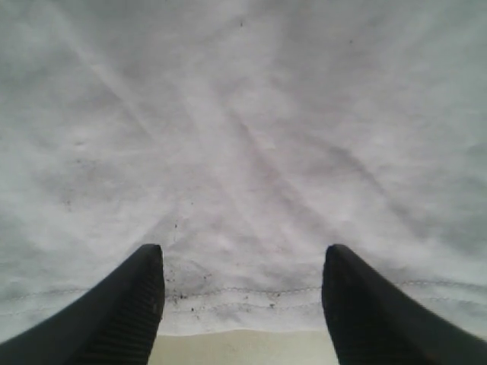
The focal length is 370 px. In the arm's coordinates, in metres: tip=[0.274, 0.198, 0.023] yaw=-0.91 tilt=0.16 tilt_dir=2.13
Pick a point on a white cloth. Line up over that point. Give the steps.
White cloth: at (246, 136)
Spot straight below the gripper: (260, 215)
Error right in the image ~ -0.008 m
Error up in the image ~ 0.033 m
Image right, in the arm's axes = (cos(yaw), sin(yaw)) = (cos(-0.91), sin(-0.91)) = (0.614, -0.790)
Image up, in the arm's axes = (-sin(yaw), cos(yaw)) = (0.790, 0.614)
Move = error right * image right + error up * image up = -0.008 * (0.614, -0.790) + 0.033 * (0.790, 0.614) = (0.021, 0.027) m
New position = tip + move = (0.274, 0.198) + (0.021, 0.027) = (0.295, 0.225) m
Distance to move = sqrt(0.021**2 + 0.027**2) = 0.034 m
Lined up to begin with (within 0.02 m)? 0.034 >= 0.02, so no
